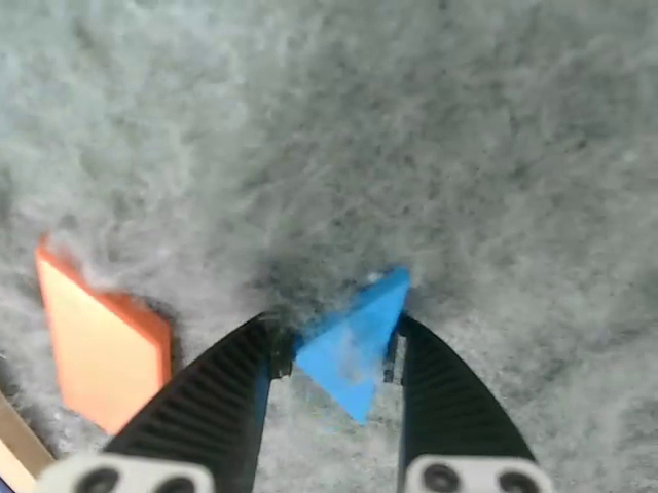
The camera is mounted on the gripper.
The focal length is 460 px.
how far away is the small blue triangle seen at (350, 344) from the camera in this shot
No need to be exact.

about 11 centimeters

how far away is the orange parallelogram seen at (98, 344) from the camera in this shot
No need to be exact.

about 11 centimeters

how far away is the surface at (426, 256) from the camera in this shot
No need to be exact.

about 11 centimeters

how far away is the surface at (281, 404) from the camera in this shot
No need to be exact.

about 13 centimeters

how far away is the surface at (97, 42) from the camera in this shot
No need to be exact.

about 8 centimeters

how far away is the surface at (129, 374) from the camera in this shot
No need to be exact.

about 12 centimeters

